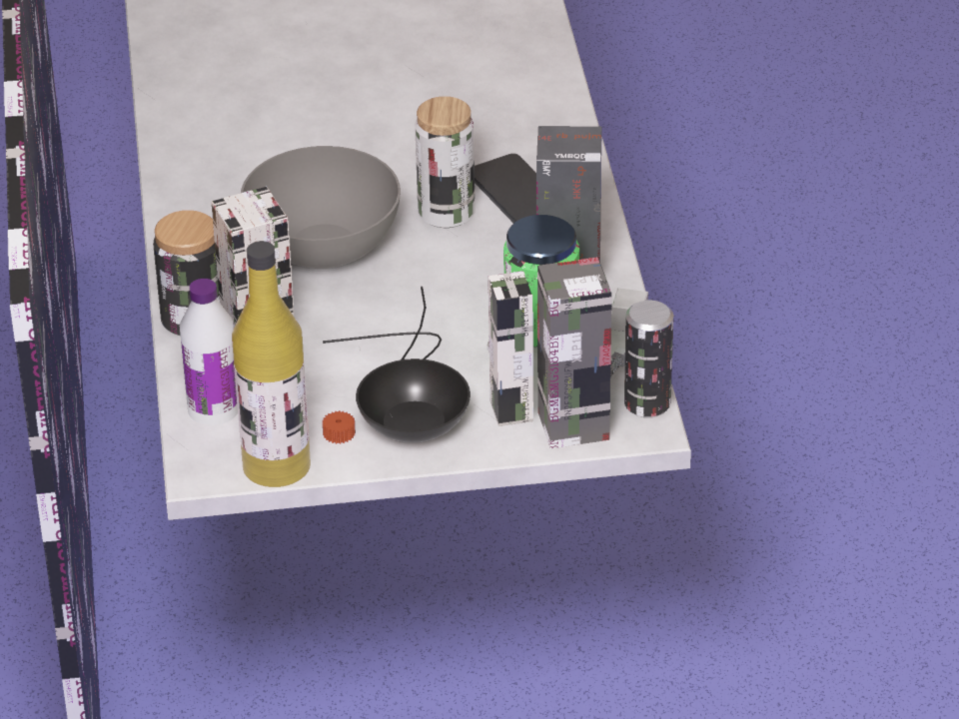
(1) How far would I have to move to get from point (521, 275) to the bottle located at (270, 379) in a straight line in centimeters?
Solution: 31cm.
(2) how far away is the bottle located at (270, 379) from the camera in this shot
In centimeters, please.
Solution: 337cm.
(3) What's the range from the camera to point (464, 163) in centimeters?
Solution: 377cm.
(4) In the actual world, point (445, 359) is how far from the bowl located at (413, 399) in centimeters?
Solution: 9cm.
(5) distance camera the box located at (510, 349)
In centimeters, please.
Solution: 347cm.
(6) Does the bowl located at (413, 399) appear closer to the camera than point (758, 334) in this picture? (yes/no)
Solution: Yes.
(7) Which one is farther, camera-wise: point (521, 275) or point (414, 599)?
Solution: Point (414, 599).
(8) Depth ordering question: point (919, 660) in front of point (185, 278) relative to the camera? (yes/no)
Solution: No.
